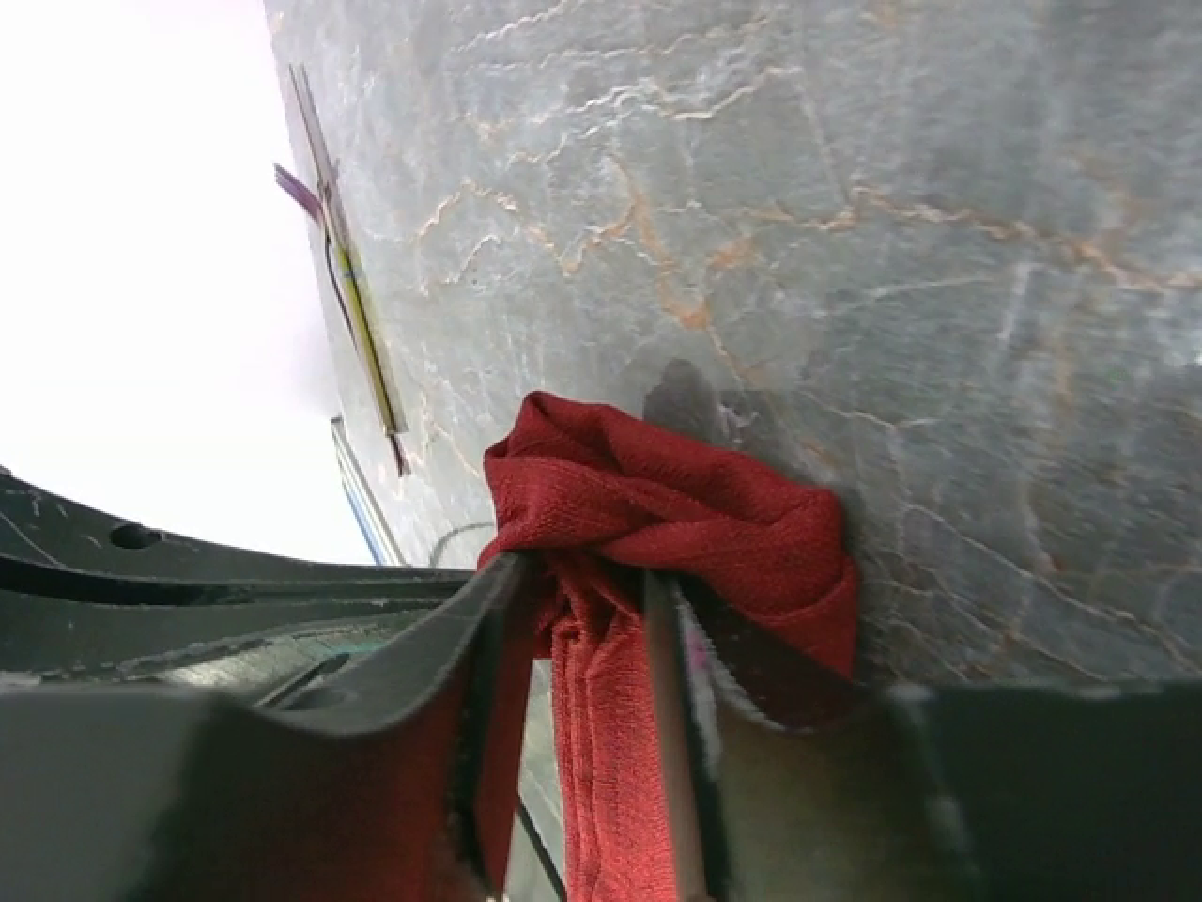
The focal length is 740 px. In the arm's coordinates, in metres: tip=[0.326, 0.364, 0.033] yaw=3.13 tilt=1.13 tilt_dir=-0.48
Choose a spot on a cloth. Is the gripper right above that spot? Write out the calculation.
Cloth: at (598, 489)
Spot straight below the gripper: (674, 529)
Offset right in the image: about 0.015 m (measured in the arm's xy plane; from this camera angle, the point appears left of the landing spot)
Offset up in the image: about 0.024 m
Image right, in the arm's axes = (cos(yaw), sin(yaw)) = (cos(3.13), sin(3.13)) = (-1.000, 0.012)
Image up, in the arm's axes = (-sin(yaw), cos(yaw)) = (-0.012, -1.000)
Move = offset right * image right + offset up * image up = 0.015 * (-1.000, 0.012) + 0.024 * (-0.012, -1.000) = (-0.015, -0.024) m
New position = tip + move = (0.326, 0.364) + (-0.015, -0.024) = (0.311, 0.340) m
Length of the move = sqrt((-0.015)^2 + (-0.024)^2) = 0.028 m
Lined up (within 0.02 m)? 0.028 >= 0.02, so no
